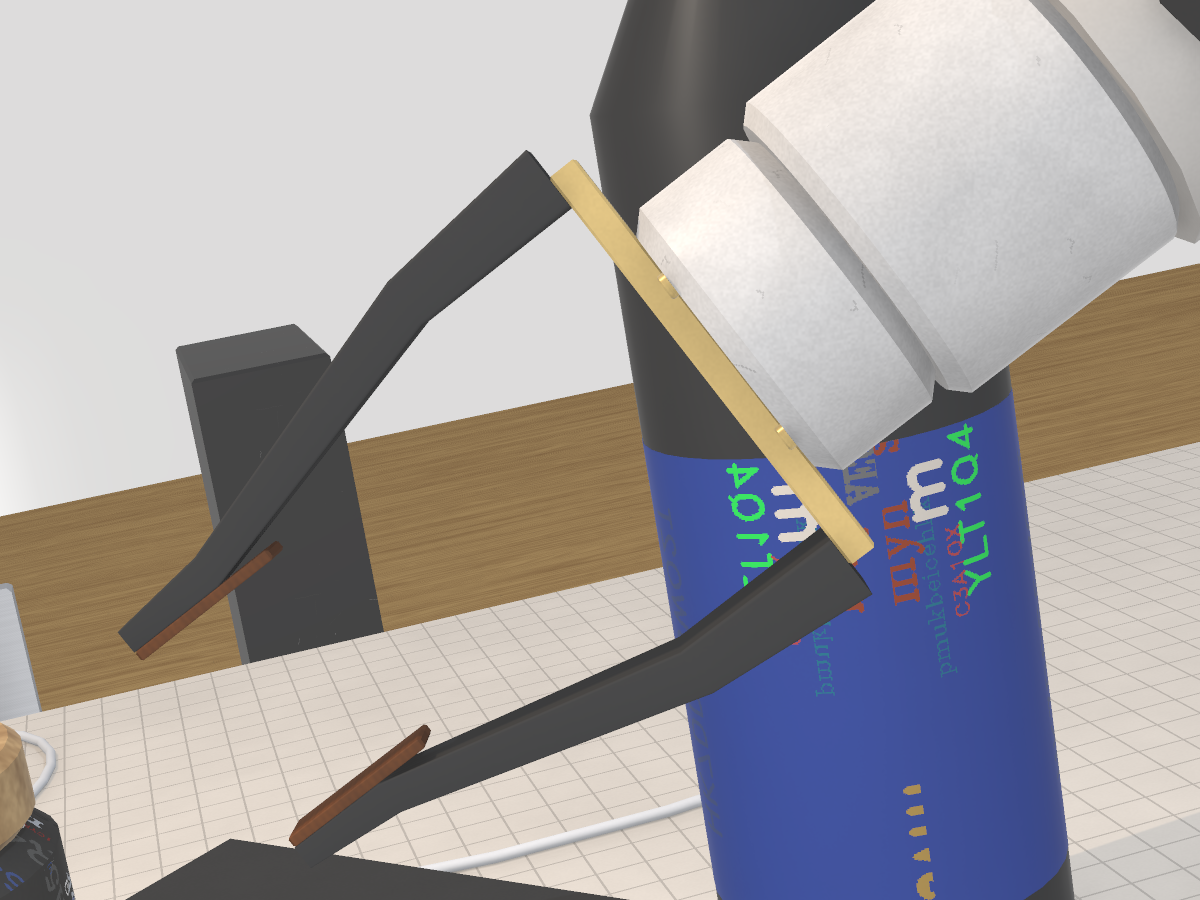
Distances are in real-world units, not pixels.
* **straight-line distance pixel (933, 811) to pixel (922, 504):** 0.071 m
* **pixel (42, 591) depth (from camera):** 3.898 m
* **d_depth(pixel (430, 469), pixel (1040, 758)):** 3.951 m
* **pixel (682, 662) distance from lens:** 0.376 m
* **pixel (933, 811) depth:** 0.453 m
